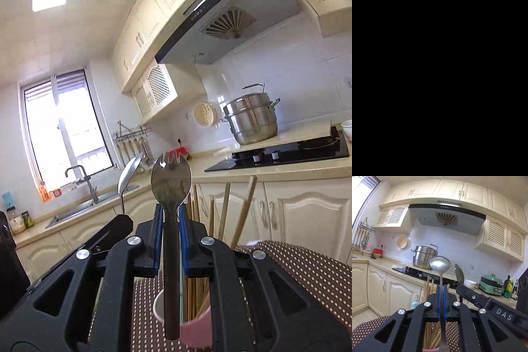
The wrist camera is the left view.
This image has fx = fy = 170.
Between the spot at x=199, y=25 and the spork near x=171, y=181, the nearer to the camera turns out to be the spork near x=171, y=181.
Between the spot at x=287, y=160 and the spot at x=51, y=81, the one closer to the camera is the spot at x=287, y=160.
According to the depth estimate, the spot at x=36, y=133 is 120.7 centimeters from the camera.
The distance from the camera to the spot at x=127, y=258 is 6.7 centimeters.
